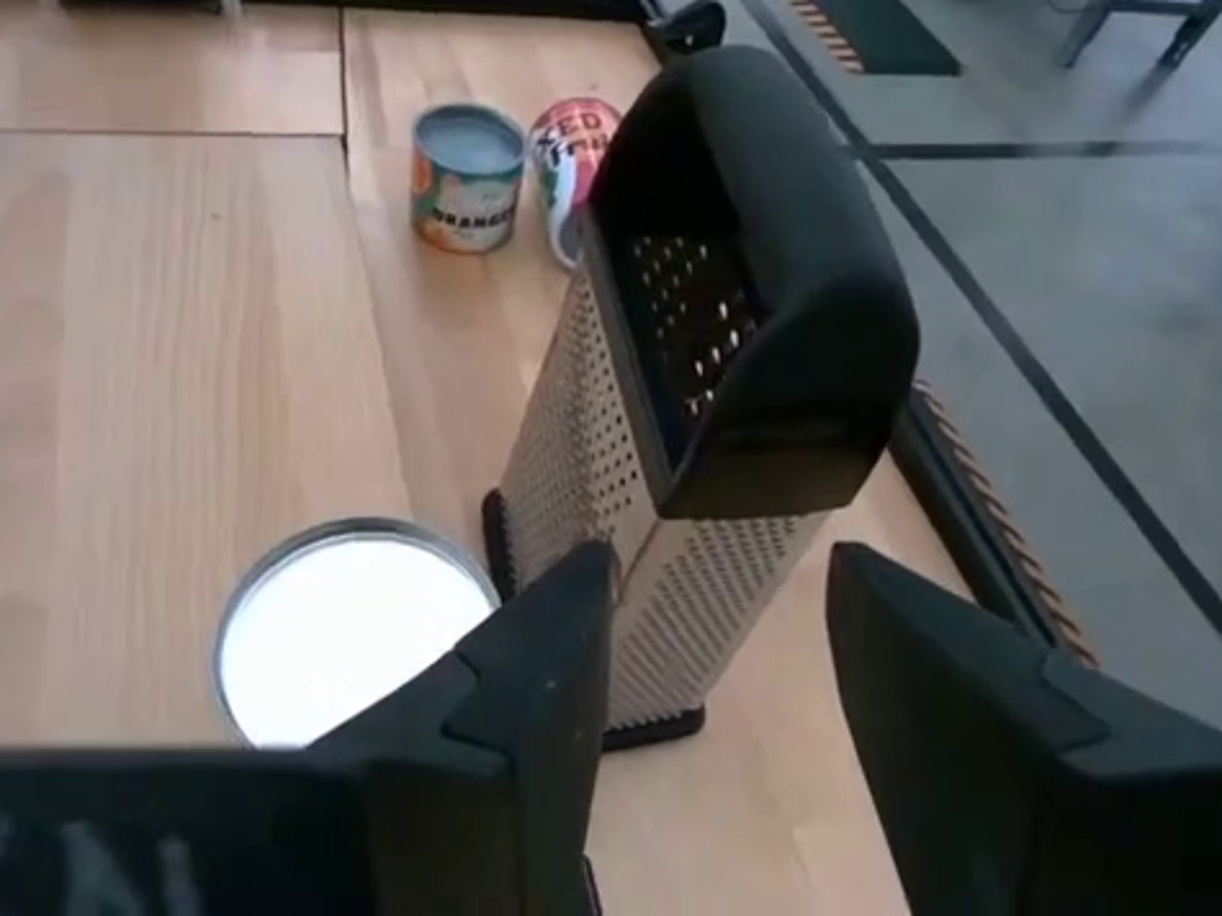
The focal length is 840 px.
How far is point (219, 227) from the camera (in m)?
0.40
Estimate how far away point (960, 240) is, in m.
2.10
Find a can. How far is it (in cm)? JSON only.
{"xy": [469, 140], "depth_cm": 45.9}
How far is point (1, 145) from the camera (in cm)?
39.2
